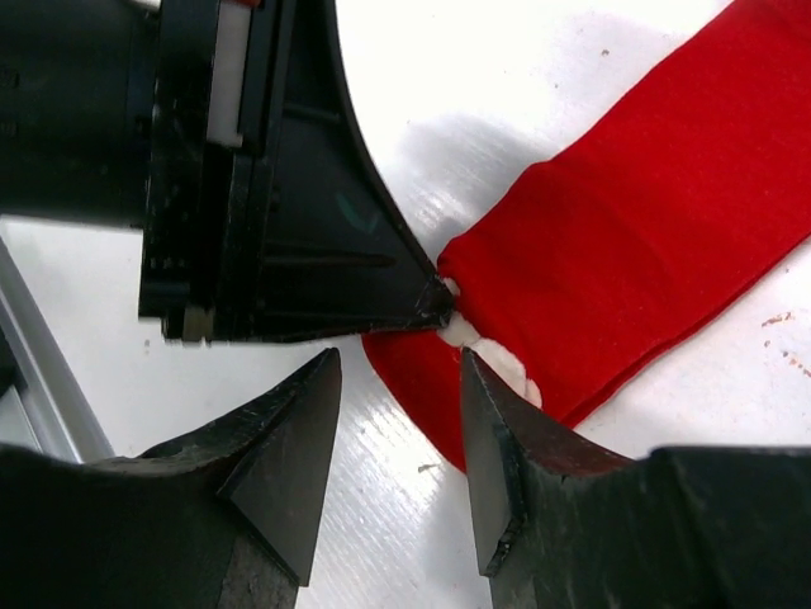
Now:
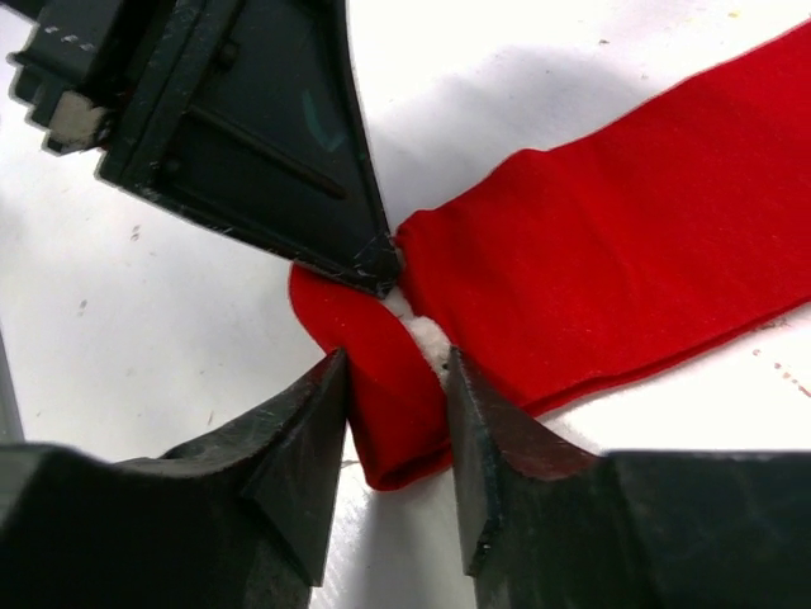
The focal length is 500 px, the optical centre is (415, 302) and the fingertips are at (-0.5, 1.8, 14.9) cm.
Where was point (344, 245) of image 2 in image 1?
[405, 300]
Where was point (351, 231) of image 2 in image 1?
[408, 287]
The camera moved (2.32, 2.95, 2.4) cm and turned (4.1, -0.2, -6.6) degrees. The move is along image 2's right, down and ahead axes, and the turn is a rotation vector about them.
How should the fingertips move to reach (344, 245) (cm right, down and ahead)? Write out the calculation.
Match in image 1: (405, 300)
Lens distortion: small
Without the rotation = (405, 300) rotated by (-4.1, 0.2, 6.6) degrees = (405, 335)
Shift in y = 335 - 245 = 90 px
Pixels from centre = 335 - 302 = 33 px
Depth = (focal length * move down - pixels from centre * move ahead) / shift = (500 * 2.95 - 33 * 2.4) / 90 = (1475 - 79.2) / 90 = 1395.8 / 90 = 15.5 cm
Right of the camera = (x - centre x) * depth / focal length = (344 - 415) * 15.5 / 500 = -2.2 cm
Down from the camera = (y - centre y) * depth / focal length = (245 - 302) * 15.5 / 500 = -1.8 cm
From the fingertips = (right, down, depth) - fingertips = (-2.2, -1.8, 15.5) - (-0.5, 1.8, 14.9) = (-1.7, -3.6, 0.6) cm
Between the fingers? no
